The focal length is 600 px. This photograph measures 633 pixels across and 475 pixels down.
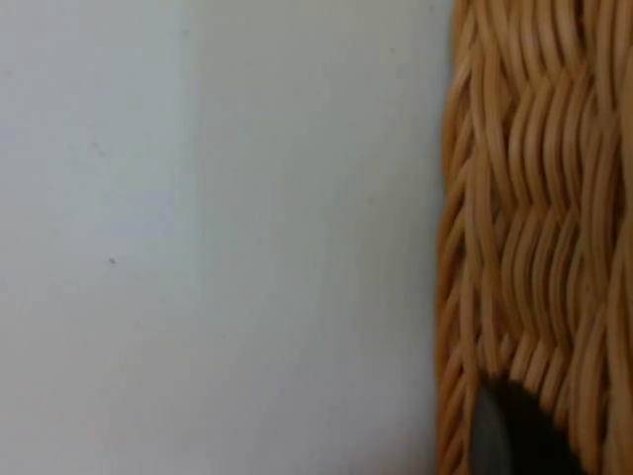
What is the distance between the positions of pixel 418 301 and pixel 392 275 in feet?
0.034

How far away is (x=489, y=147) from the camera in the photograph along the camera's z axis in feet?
0.396

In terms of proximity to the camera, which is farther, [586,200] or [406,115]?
[406,115]

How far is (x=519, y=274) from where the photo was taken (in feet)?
0.374

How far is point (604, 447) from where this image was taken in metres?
0.104

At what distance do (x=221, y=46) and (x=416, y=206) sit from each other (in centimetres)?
5.6

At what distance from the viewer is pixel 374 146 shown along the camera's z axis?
13.5 centimetres

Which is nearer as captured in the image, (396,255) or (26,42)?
(26,42)

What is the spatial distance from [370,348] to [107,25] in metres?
0.085

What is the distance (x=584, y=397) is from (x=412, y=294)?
1.81 inches

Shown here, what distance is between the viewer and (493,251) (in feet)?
0.394

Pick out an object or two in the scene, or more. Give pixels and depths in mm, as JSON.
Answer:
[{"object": "woven wall", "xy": [524, 199], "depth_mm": 114}]

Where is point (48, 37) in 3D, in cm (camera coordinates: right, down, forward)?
(-4.5, -3.5, 10.2)

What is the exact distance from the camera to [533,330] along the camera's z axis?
0.114 metres

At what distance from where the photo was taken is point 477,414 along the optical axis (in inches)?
4.02

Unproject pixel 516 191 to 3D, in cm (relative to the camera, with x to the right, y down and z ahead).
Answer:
(3.7, -1.1, 11.5)

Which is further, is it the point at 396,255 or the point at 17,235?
the point at 396,255

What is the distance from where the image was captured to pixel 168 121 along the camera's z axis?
0.113 m
